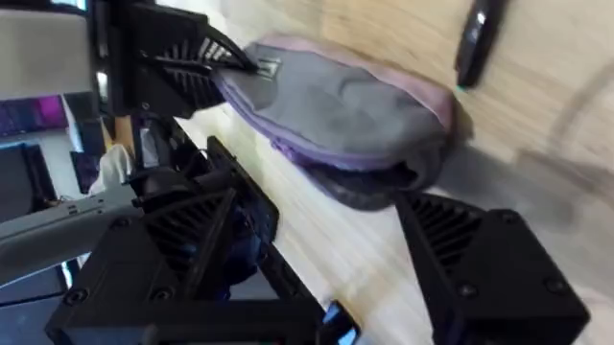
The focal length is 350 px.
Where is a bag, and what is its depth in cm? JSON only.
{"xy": [355, 118], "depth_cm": 21.9}
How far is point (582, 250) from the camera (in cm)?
20.2
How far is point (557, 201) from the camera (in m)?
0.205
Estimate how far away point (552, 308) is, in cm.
10.0
